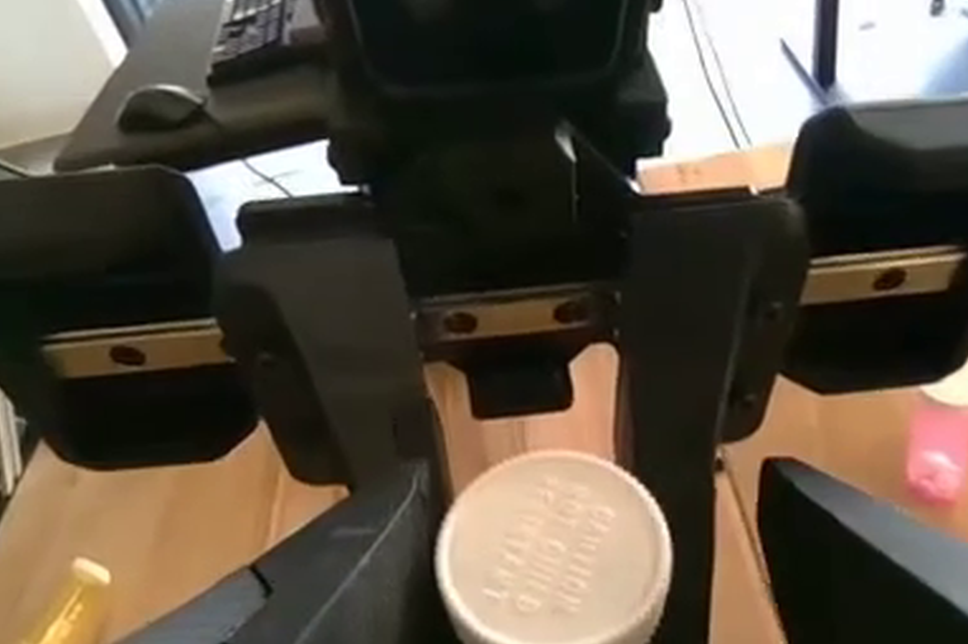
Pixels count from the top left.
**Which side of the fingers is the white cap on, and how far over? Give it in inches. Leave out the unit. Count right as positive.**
-0.3

